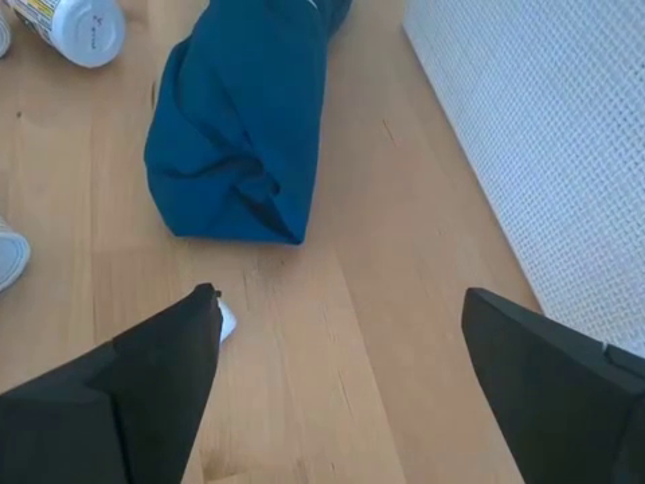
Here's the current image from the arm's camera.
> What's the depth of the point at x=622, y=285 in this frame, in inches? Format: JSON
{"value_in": 8.3}
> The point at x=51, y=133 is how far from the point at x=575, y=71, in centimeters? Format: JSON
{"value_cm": 30.8}
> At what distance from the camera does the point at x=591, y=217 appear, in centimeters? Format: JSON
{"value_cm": 22.0}
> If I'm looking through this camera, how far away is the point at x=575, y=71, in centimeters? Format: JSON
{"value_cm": 21.3}
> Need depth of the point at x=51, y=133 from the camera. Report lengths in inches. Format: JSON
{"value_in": 10.9}
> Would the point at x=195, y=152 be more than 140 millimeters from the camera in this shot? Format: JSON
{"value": true}
